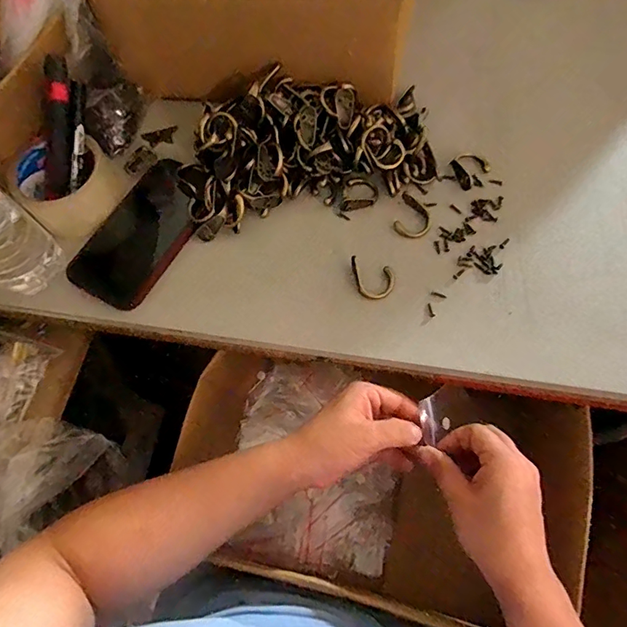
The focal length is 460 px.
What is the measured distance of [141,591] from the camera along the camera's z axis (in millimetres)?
351

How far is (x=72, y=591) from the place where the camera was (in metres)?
0.318

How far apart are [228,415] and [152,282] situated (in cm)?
16.7

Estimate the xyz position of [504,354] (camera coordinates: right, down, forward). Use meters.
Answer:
(0.162, 0.035, 0.391)

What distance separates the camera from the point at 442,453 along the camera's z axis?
0.374 meters

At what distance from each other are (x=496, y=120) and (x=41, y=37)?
1.487 ft

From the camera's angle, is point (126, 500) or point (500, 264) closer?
point (126, 500)

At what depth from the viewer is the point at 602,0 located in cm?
55.5

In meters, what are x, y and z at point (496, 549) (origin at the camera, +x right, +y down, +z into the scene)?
(0.128, 0.164, 0.322)

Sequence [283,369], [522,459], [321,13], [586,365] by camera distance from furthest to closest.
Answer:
[283,369]
[321,13]
[586,365]
[522,459]

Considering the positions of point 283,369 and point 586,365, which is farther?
point 283,369

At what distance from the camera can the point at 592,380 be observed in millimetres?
377

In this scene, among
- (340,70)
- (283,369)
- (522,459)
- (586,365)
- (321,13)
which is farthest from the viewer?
(283,369)

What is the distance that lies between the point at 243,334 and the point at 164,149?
0.244 m

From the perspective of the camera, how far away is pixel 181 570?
36.4cm

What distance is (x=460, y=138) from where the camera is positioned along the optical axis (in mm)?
486

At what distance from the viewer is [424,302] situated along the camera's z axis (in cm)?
41.6

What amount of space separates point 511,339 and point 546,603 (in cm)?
19.4

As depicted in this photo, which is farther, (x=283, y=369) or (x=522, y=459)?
(x=283, y=369)

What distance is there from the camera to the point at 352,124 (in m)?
0.454

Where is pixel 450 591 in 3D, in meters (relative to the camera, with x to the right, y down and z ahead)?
(0.132, 0.267, 0.443)

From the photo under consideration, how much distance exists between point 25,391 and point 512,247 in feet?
1.645

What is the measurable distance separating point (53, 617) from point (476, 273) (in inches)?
16.25
